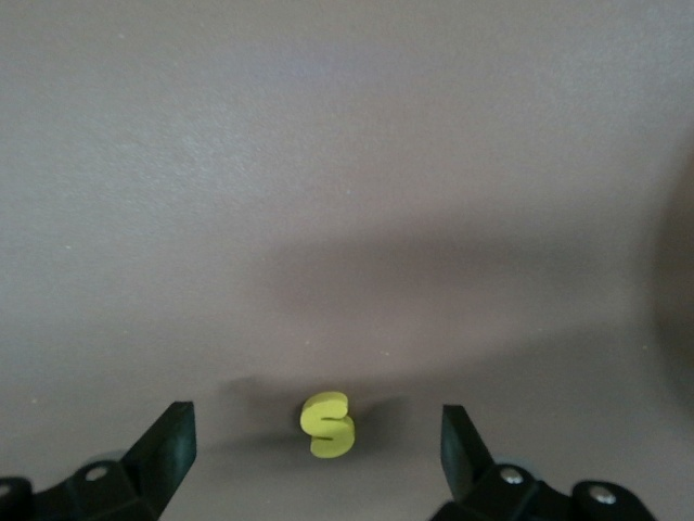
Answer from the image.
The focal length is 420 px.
Pixel [555, 307] — depth?

About 7 inches

Say how far pixel [354, 248] is from pixel [121, 110].

About 4 inches

Camera distance of pixel [354, 248]?

About 6 inches

pixel [121, 110] further than 10 inches from cam

No

What's the camera's distance to pixel [522, 402]?

About 7 inches

How far is pixel [565, 242] from where the picture was taken?

About 6 inches

Estimate the distance from the camera to pixel [428, 131].

About 6 inches

What's the camera's distance to pixel [225, 353]?

About 7 inches

